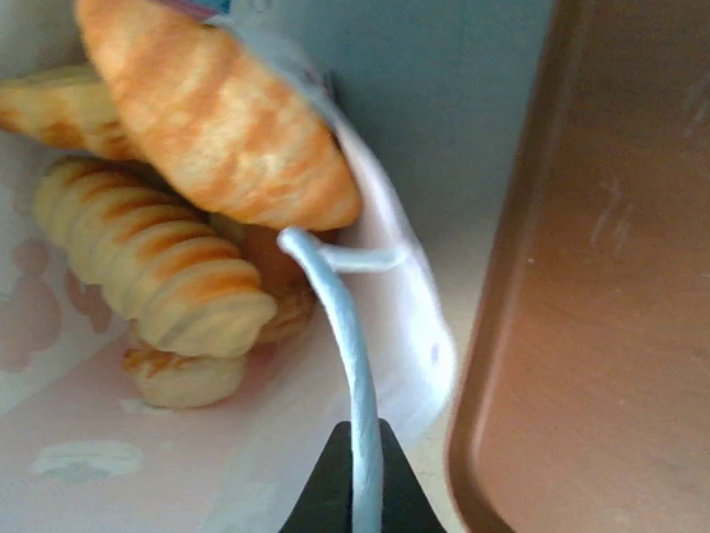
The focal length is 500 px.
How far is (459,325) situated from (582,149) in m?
0.095

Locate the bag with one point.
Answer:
[139,482]

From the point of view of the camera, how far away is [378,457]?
7.6 centimetres

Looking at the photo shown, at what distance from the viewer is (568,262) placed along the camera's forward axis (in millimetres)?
188

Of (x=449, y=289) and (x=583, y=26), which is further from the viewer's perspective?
(x=449, y=289)

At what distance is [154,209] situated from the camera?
0.709 feet

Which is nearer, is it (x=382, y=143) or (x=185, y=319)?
(x=185, y=319)

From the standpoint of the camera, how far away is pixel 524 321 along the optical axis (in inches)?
8.00

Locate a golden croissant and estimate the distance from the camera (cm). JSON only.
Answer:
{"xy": [223, 107], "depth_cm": 16.1}

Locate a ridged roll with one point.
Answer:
[152,260]

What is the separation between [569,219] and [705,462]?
0.296 feet

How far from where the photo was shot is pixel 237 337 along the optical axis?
20.3 cm

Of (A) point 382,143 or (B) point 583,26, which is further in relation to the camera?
(A) point 382,143

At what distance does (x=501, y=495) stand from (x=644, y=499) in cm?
6.2

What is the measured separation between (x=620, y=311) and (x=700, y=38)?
88mm

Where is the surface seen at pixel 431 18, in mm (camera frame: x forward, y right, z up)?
(262, 40, 130)

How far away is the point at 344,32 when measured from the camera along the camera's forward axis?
0.336m

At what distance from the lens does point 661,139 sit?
16.1 centimetres

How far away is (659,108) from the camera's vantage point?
16.2 cm

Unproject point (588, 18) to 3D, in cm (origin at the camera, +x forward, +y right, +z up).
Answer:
(18.4, 8.6, 9.2)
